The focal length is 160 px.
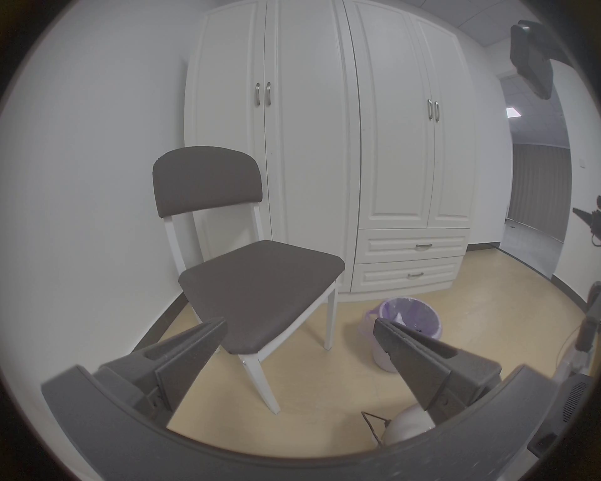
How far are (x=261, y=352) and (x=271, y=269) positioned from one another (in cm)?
21.3

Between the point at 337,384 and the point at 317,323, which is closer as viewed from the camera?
the point at 337,384

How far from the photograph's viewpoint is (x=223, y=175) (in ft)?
1.615

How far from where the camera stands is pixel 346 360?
0.557 m

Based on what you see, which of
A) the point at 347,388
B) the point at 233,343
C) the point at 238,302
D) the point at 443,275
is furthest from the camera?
the point at 443,275

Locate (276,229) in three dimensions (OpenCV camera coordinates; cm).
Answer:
(-10.9, -5.5, 73.7)

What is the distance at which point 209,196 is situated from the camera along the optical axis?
463 millimetres

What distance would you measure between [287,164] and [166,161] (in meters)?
0.444

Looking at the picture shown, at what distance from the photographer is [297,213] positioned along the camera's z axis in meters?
0.709

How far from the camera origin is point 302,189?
67.2 centimetres

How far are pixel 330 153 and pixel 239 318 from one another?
2.149 ft

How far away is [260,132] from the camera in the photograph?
1.928ft

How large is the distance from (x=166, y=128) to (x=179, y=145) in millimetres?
134

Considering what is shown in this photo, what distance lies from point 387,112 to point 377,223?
51.2 centimetres

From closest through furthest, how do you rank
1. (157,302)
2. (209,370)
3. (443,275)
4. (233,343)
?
(233,343) < (209,370) < (157,302) < (443,275)

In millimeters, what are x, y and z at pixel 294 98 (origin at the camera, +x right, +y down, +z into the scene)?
(-24, -586, 534)

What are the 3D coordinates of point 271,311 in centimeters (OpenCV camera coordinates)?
(-5.3, 12.9, 28.3)

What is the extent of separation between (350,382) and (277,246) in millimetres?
584

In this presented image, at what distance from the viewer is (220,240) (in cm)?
75.9

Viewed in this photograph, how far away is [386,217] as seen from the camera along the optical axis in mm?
707

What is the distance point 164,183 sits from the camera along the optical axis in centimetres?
35.2

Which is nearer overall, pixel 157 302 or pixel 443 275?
pixel 157 302
